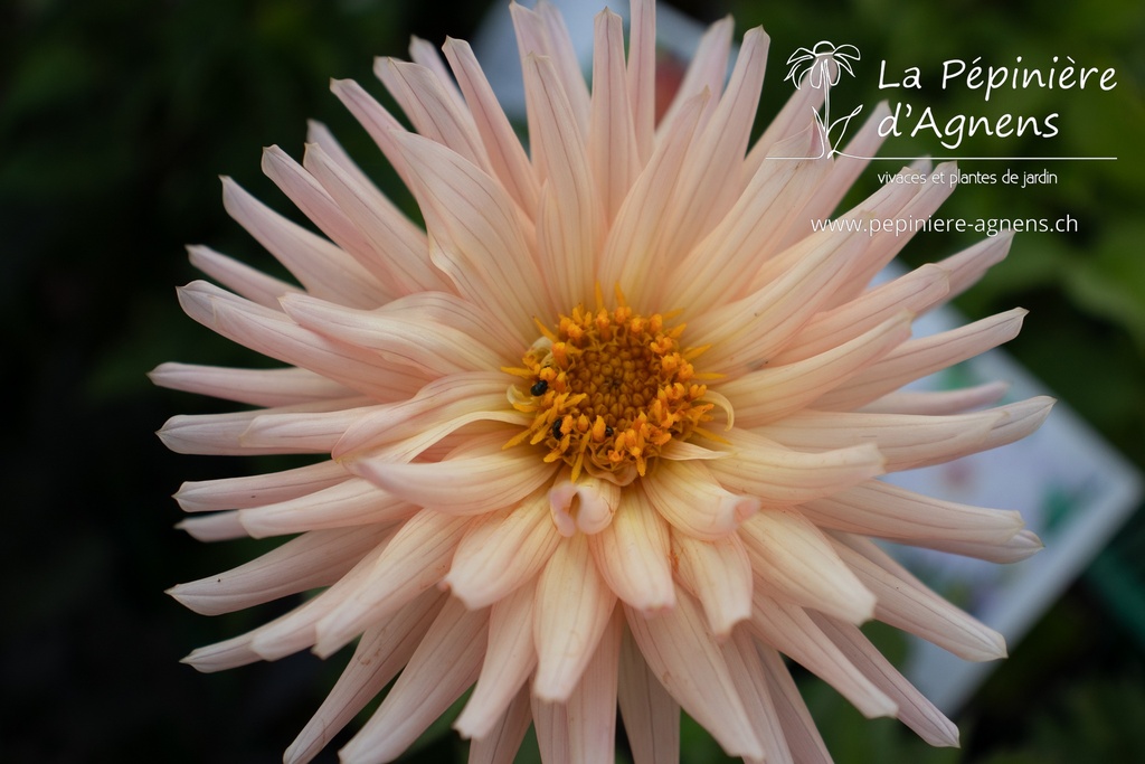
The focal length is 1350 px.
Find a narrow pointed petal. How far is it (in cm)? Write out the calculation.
Location: (916, 604)
Opposite edges: (833, 537), (996, 659)
Apparent span = √((996 − 833)² + (659 − 537)²) = 204 px
True span ≈ 2.5 cm
Depth = focal length × true span / apparent span = 1350 × 2.5 / 204 = 16.5 cm
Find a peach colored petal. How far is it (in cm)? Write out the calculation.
Location: (295, 343)
Opposite edges: (179, 293), (413, 392)
Apparent span = √((413 − 179)² + (392 − 293)²) = 254 px
True span ≈ 3.2 cm
Depth = focal length × true span / apparent span = 1350 × 3.2 / 254 = 17.0 cm
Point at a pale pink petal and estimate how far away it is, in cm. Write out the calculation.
Location: (562, 189)
Opposite edges: (543, 58), (578, 303)
Apparent span = √((578 − 543)² + (303 − 58)²) = 247 px
True span ≈ 3.3 cm
Depth = focal length × true span / apparent span = 1350 × 3.3 / 247 = 18.0 cm
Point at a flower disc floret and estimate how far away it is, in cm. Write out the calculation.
Location: (608, 390)
Opposite edges: (510, 395), (707, 386)
Apparent span = √((707 − 510)² + (395 − 386)²) = 197 px
True span ≈ 2.7 cm
Depth = focal length × true span / apparent span = 1350 × 2.7 / 197 = 18.5 cm
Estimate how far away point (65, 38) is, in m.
0.283
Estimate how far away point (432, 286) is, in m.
0.182
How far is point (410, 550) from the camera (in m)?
0.163
